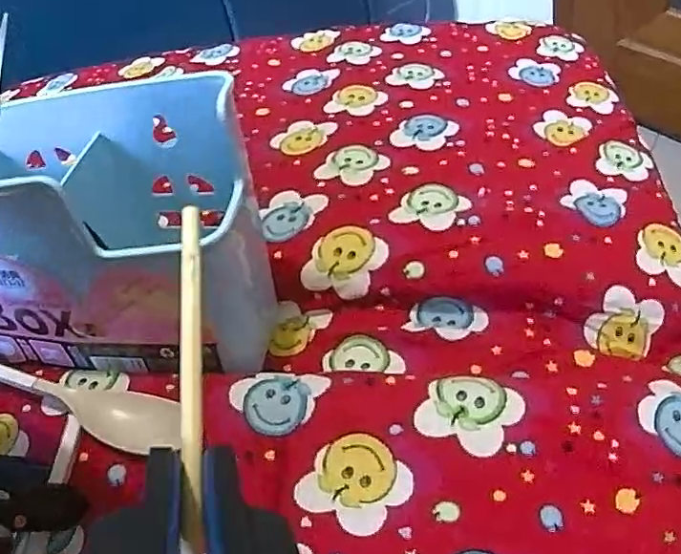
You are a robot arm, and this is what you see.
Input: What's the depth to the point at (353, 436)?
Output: ~21 cm.
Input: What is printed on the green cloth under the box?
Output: The cloth is red, with smiley flowers.
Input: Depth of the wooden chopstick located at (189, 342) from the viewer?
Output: ~13 cm.
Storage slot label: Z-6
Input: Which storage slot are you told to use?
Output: Slot Z-6
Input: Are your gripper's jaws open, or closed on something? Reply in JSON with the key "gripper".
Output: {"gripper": "closed"}
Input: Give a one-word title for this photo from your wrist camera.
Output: Tidying
